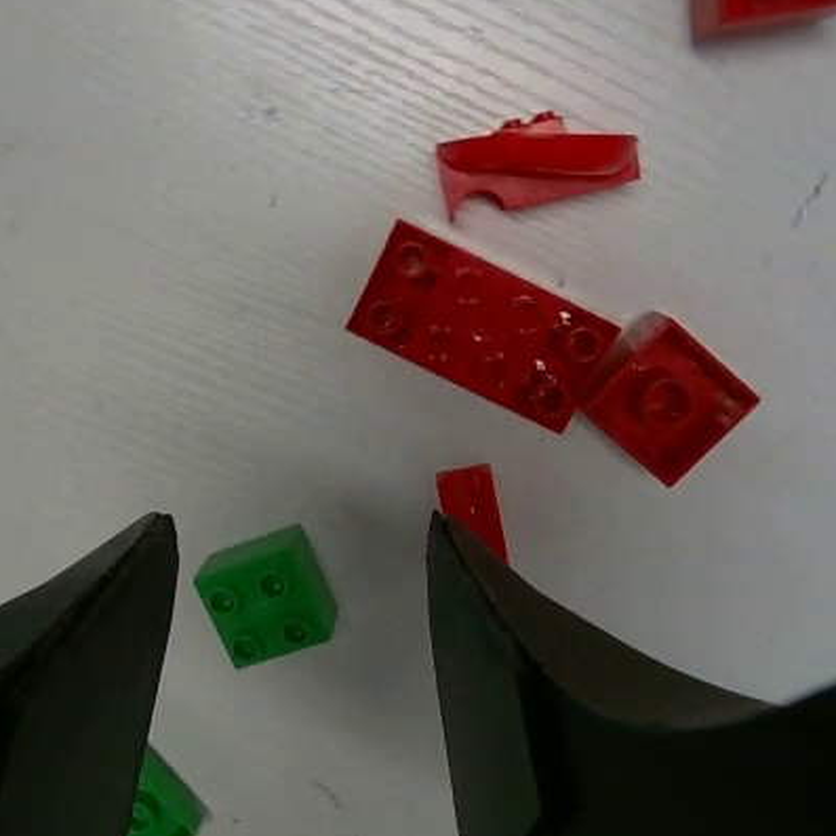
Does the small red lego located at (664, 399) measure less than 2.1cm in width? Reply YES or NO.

NO

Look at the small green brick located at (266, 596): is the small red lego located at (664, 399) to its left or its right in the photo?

Right

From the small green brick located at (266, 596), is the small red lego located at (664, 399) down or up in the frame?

Up

